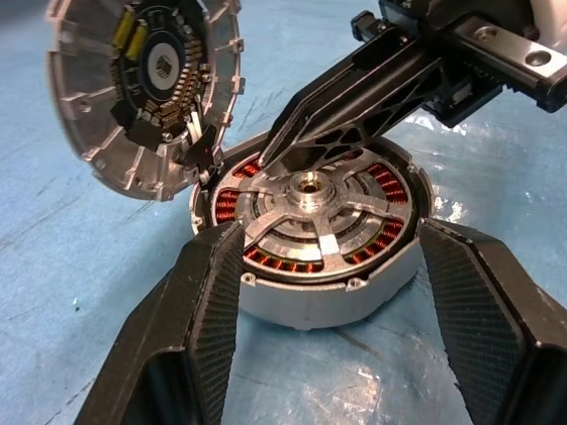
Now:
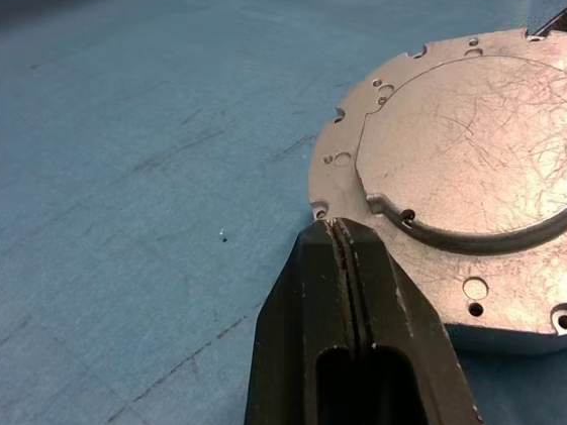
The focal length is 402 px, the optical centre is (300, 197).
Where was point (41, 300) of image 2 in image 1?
out of view
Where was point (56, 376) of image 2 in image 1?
out of view
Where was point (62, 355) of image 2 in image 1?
out of view
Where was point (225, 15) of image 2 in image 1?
hidden
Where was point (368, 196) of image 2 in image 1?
moved
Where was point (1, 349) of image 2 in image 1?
out of view
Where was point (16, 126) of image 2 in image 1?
out of view
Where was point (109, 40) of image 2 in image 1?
out of view
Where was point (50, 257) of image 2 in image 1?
out of view
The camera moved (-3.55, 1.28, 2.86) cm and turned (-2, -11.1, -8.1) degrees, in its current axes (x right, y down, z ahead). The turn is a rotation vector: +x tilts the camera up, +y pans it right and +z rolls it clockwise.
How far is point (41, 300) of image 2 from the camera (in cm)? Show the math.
Match in image 1: out of view, so can't triangulate
Depth by eye ≈ 14.0 cm
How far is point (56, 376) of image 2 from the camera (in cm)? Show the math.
Match in image 1: out of view, so can't triangulate
Depth by eye ≈ 12.1 cm
